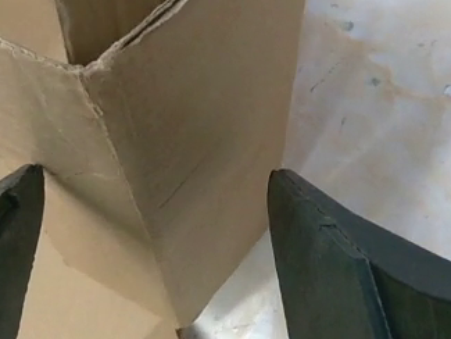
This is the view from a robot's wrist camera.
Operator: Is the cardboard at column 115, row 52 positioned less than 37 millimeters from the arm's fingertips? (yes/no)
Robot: no
